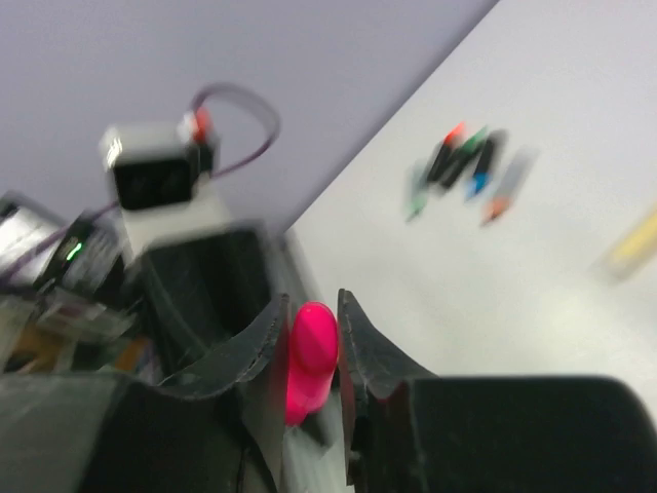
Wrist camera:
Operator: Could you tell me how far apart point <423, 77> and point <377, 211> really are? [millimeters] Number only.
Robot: 288
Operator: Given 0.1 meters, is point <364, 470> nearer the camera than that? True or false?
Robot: True.
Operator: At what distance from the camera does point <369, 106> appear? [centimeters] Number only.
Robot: 73.0
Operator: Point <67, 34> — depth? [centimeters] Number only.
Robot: 54.2
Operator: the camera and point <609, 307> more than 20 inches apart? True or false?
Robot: False.
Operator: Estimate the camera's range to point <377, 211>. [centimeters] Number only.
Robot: 62.7
